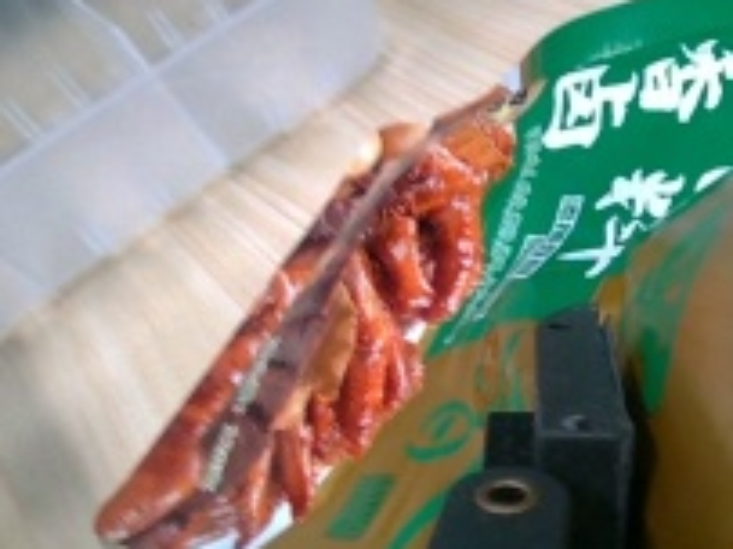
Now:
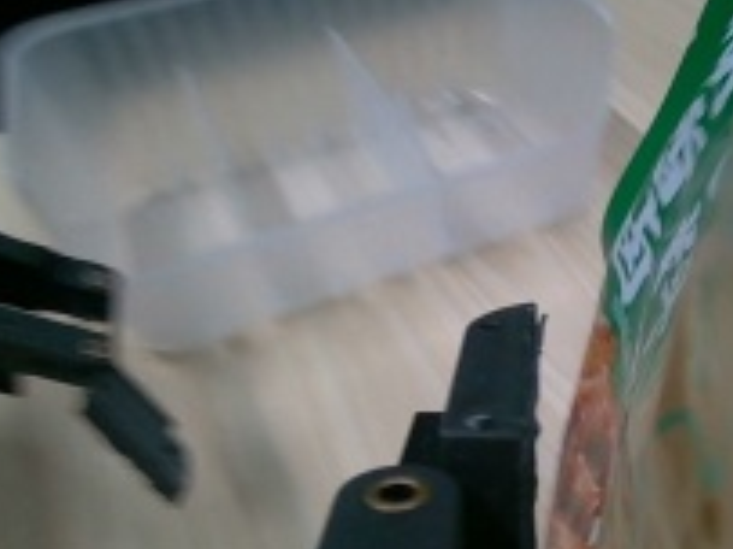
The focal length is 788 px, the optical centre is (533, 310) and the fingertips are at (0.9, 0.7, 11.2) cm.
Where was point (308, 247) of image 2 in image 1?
[56, 201]
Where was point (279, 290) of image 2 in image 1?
[25, 267]
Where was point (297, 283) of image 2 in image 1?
[56, 252]
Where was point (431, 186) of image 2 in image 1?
[151, 80]
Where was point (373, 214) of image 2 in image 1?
[94, 138]
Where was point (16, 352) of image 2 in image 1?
out of view
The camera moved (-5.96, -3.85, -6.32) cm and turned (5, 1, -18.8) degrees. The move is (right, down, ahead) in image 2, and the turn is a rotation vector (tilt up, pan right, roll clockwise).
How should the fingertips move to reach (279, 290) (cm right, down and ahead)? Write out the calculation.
In image 1: (25, 267)
Lens distortion: small
Without the rotation = (25, 267) rotated by (-5, -1, 18.8) degrees = (41, 171)
Parallax in x = 41 - 279 = -238 px
Pixels from centre = 41 - 533 = -492 px
Depth = (focal length * move right - pixels from centre * move ahead) / parallax = (788 * (-5.96) - (-492) * (-6.32)) / (-238) = (-4696.48 - 3109.44) / (-238) = -7805.92 / (-238) = 32.8 cm
Right of the camera = (x - centre x) * depth / focal length = (279 - 533) * 32.8 / 788 = -10.6 cm
Down from the camera = (y - centre y) * depth / focal length = (290 - 310) * 32.8 / 788 = -0.8 cm
Offset = (right, down, depth) - fingertips = (-10.6, -0.8, 32.8) - (0.9, 0.7, 11.2) = (-11.5, -1.5, 21.6) cm
Between the fingers? no
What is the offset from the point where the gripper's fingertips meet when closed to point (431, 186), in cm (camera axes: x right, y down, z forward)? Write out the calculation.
In image 1: (151, 80)
Lens distortion: small
Without the rotation = (151, 80) rotated by (-5, -1, 18.8) degrees = (227, 41)
Parallax in x = 227 - 431 = -204 px
Pixels from centre = 227 - 533 = -306 px
Depth = (focal length * move right - pixels from centre * move ahead) / parallax = (788 * (-5.96) - (-306) * (-6.32)) / (-204) = (-4696.48 - 1933.92) / (-204) = -6630.4 / (-204) = 32.5 cm
Right of the camera = (x - centre x) * depth / focal length = (431 - 533) * 32.5 / 788 = -4.2 cm
Down from the camera = (y - centre y) * depth / focal length = (186 - 310) * 32.5 / 788 = -5.1 cm
Offset = (right, down, depth) - fingertips = (-4.2, -5.1, 32.5) - (0.9, 0.7, 11.2) = (-5.1, -5.8, 21.3) cm
Between the fingers? no
